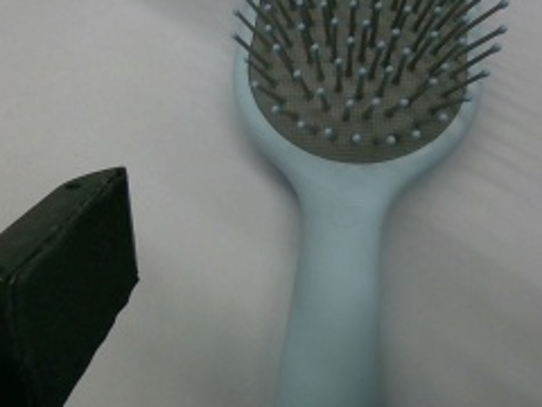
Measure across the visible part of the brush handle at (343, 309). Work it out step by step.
Actual size ~ 2.1 cm
Endpoints: (293, 308), (379, 311)
Size in the image = sqrt((379 - 293)**2 + (311 - 308)**2) = 86 px
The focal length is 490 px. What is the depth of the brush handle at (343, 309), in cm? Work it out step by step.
Distance = focal length * actual size / size in the image = 490 * 2.1 / 86 = 12.0 cm
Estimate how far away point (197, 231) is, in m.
0.14
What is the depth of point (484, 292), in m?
0.14
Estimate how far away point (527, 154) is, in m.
0.15
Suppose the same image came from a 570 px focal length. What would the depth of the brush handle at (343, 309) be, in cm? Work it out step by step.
Distance = focal length * actual size / size in the image = 570 * 2.1 / 86 = 13.9 cm
